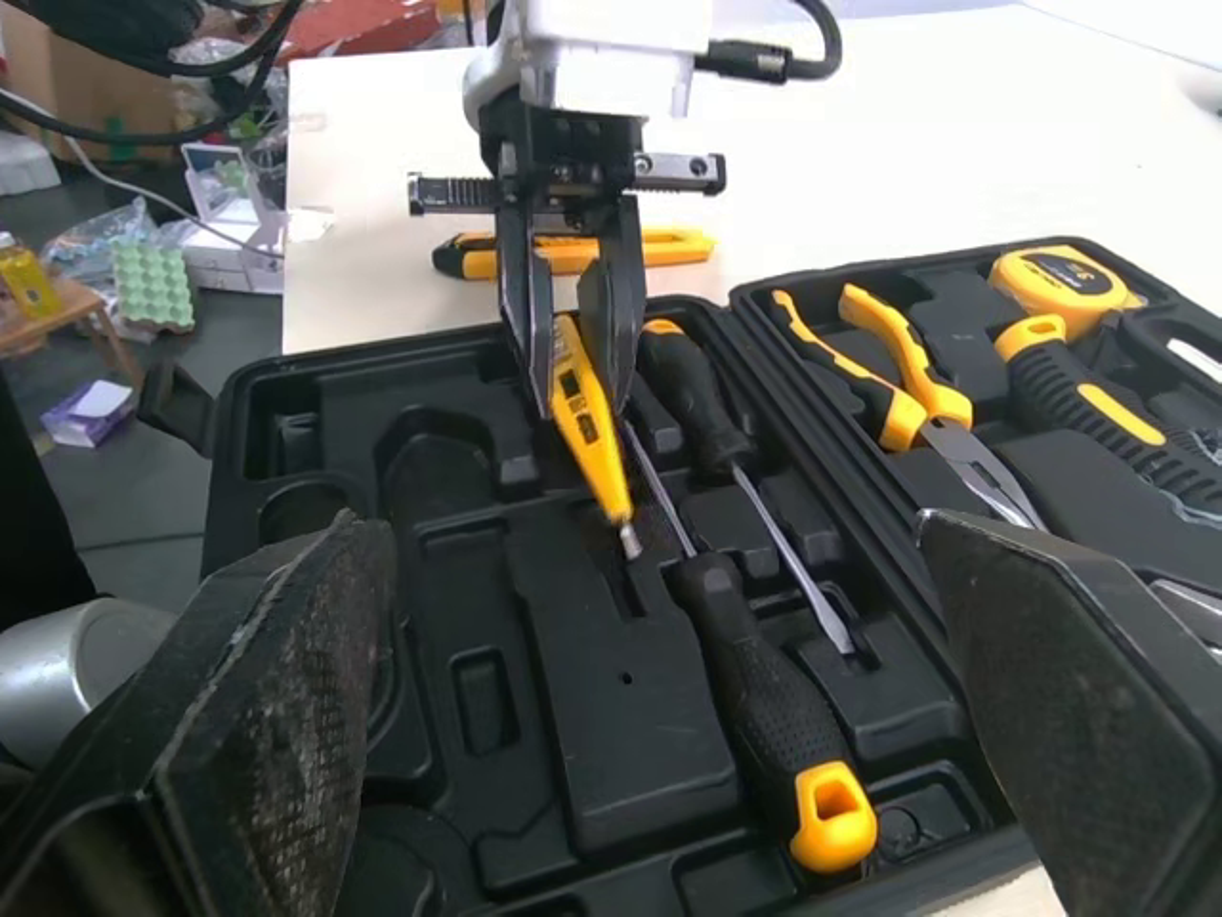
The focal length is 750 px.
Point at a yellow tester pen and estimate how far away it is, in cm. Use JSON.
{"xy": [583, 415], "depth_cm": 25.0}
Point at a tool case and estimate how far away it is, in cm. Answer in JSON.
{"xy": [554, 772], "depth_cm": 17.8}
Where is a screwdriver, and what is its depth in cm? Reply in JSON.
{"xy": [676, 371], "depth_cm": 27.6}
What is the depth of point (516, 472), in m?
0.25
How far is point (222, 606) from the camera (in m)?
0.07
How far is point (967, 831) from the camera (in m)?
0.17
